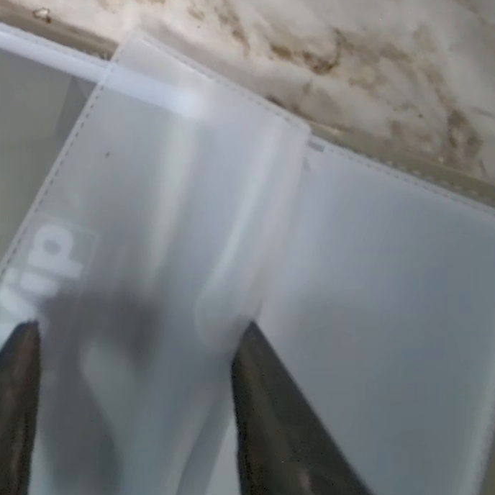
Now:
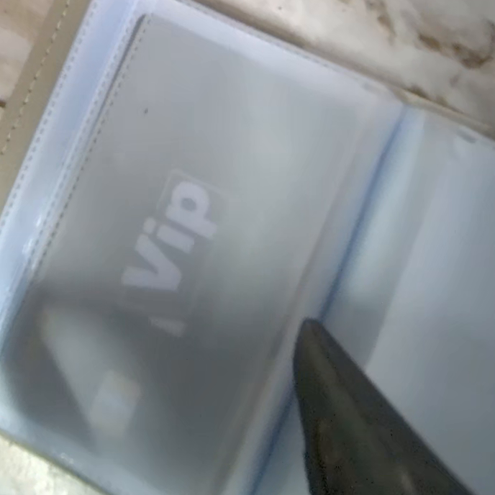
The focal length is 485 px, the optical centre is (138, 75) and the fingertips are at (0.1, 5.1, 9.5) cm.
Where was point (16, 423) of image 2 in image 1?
out of view
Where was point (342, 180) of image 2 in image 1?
[208, 201]
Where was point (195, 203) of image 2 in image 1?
[58, 245]
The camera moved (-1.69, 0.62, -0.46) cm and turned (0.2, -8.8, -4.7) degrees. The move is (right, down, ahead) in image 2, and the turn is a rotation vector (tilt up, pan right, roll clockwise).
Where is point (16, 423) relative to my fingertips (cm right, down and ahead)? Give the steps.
Same point in image 1: out of view, so can't triangulate
Depth ~ 11.1 cm
Right of the camera ~ -2.8 cm
Down from the camera ~ 7.5 cm
Offset = (right, down, depth) - fingertips = (-2.8, 7.5, 11.1) - (0.1, 5.1, 9.5) = (-2.9, 2.4, 1.6) cm
Between the fingers? no
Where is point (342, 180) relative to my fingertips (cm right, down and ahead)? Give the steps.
Same point in image 1: (208, 201)
Lens distortion: small
Without the rotation = (208, 201) rotated by (-0.2, 8.8, 4.7) degrees = (275, 216)
Disparity in x = 275 - 342 = -67 px
Pixels from centre = 275 - 138 = 137 px
Depth = (focal length * move right - pixels from centre * move ahead) / disparity = (485 * (-1.69) - 137 * (-0.46)) / (-67) = (-819.65 - (-63.02)) / (-67) = -756.63 / (-67) = 11.3 cm
Right of the camera ~ 4.8 cm
Down from the camera ~ 2.3 cm
Offset = (right, down, depth) - fingertips = (4.8, 2.3, 11.3) - (0.1, 5.1, 9.5) = (4.7, -2.8, 1.8) cm
Between the fingers? no
